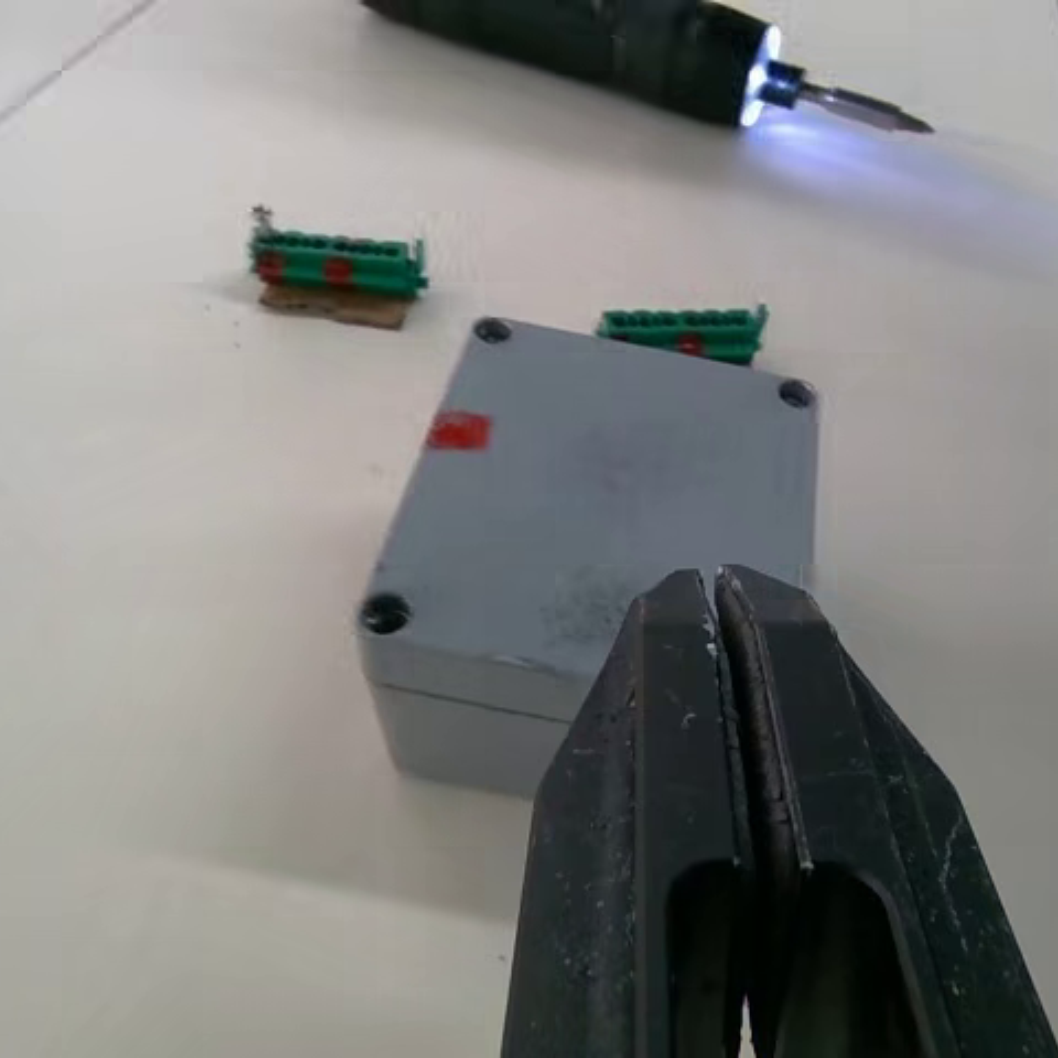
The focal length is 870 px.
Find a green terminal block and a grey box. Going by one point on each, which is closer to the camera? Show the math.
Green terminal block: pixel (285, 258), depth ≈ 22.1 cm
Grey box: pixel (589, 468), depth ≈ 14.3 cm
Comparison: 14.3 < 22.1
Closer to the camera: grey box
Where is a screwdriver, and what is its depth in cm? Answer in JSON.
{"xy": [693, 56], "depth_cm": 27.7}
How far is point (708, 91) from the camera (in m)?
0.283
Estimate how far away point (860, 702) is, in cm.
6.8
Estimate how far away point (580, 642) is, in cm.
12.3
